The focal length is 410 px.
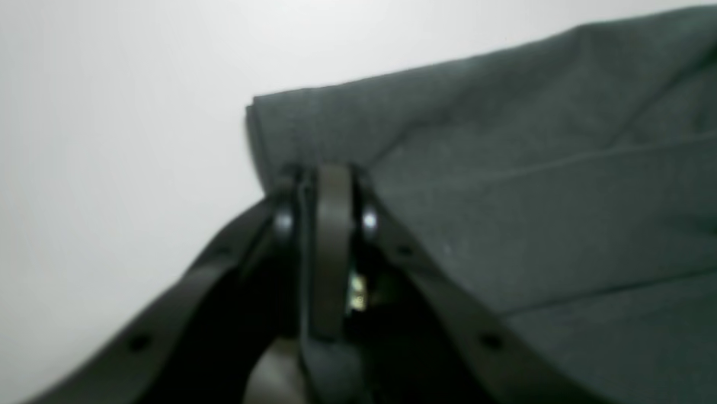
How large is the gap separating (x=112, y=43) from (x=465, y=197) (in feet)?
0.404

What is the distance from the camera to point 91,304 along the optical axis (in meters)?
0.135

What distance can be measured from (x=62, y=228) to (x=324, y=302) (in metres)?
0.095

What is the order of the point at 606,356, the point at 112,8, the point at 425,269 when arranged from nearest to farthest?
1. the point at 425,269
2. the point at 112,8
3. the point at 606,356

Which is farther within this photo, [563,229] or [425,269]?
[563,229]

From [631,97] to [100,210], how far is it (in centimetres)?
18.3

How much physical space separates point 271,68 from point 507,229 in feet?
0.317

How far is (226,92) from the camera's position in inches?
5.17

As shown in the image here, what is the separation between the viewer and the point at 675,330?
16.7cm

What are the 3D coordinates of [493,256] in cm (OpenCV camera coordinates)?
(4.6, 1.9, 14.8)

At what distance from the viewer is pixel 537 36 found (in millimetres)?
148

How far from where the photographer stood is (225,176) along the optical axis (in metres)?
0.136

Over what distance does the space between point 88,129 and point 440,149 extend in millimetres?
115

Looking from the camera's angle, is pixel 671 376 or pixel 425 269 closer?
pixel 425 269

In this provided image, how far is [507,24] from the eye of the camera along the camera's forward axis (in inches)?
5.72

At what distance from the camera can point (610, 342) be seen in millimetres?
165

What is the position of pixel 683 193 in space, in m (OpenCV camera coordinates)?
(0.116, -0.003, 0.159)

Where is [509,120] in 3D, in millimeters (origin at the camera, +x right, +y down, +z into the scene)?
(51, -27, 147)

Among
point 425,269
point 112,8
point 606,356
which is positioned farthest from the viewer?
point 606,356

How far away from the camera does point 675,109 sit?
0.158 metres

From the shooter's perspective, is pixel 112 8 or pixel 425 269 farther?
pixel 112 8

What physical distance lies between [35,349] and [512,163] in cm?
17.9

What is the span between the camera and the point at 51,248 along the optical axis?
12.8 cm
